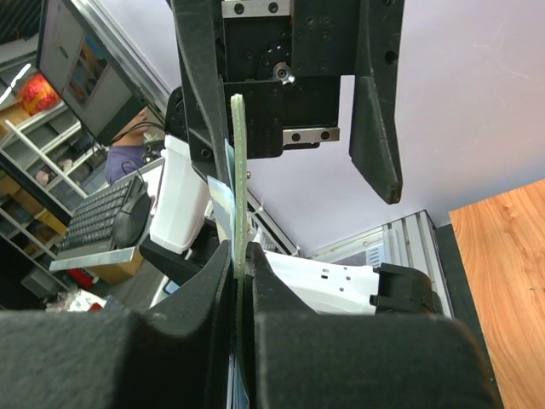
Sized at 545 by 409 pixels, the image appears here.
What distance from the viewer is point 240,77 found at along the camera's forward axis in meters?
0.219

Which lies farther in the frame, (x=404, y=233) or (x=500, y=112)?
(x=404, y=233)

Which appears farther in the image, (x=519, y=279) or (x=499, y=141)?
(x=499, y=141)

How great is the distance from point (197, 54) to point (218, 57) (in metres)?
0.027

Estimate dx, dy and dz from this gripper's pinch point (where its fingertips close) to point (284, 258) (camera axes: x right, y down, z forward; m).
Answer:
(0.028, 0.053, 0.337)

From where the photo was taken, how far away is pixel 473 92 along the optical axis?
1.948 ft

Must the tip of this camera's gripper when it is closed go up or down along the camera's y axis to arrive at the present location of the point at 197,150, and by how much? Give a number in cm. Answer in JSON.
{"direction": "up", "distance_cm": 5.2}

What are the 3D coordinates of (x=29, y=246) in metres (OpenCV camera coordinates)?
(-2.837, 0.491, 4.136)

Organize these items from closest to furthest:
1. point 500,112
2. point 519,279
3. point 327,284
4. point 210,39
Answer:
point 210,39, point 327,284, point 519,279, point 500,112

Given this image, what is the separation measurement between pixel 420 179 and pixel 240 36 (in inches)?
22.66

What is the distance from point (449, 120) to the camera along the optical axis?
2.059ft

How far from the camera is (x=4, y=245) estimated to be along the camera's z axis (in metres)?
3.916

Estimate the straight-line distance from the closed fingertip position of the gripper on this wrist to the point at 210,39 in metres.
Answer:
0.110

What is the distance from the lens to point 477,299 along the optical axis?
535 mm

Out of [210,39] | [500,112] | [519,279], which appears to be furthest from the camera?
[500,112]

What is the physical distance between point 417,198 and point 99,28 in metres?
0.656

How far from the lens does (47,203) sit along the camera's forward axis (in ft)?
12.958

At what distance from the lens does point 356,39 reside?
0.700 feet

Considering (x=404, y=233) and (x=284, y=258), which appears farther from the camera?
(x=404, y=233)

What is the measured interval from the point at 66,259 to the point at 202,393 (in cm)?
79.3

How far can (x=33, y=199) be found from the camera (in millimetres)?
4010

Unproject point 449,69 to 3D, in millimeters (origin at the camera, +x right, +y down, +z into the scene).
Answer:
(277, -212, 581)

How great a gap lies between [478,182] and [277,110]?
0.590 m

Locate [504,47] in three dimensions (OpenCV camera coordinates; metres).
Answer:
(0.343, -0.233, 0.549)

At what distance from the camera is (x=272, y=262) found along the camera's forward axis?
0.478 m

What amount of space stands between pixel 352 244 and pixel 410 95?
0.327 m

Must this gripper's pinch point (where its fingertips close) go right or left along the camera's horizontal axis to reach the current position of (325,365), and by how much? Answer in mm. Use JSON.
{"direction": "right", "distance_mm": 16}
